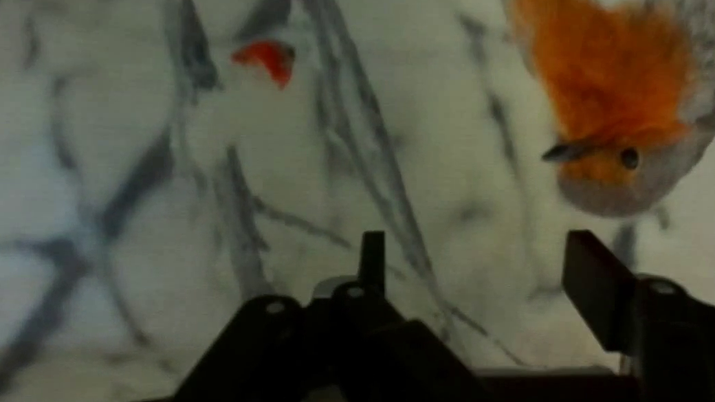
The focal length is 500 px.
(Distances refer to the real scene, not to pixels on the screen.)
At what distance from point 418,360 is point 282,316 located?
0.117 feet

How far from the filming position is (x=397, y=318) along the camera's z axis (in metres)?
0.11

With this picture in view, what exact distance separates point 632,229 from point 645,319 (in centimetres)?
27.6

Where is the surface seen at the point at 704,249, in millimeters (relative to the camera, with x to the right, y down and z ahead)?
(250, 35, 350)

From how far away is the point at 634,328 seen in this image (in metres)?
0.11

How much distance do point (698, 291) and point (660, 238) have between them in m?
0.05

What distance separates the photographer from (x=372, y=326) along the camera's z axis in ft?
0.35

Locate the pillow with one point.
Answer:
(342, 161)

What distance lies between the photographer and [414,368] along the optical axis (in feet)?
0.29

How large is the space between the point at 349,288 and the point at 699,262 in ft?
1.09

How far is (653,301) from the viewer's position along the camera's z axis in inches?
4.44

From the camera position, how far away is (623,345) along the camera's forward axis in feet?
0.42

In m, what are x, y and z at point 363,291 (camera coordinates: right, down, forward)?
(0.002, 0.022, 0.122)

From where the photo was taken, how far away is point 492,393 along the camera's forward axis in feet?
0.27

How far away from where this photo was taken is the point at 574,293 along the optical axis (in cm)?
15.5
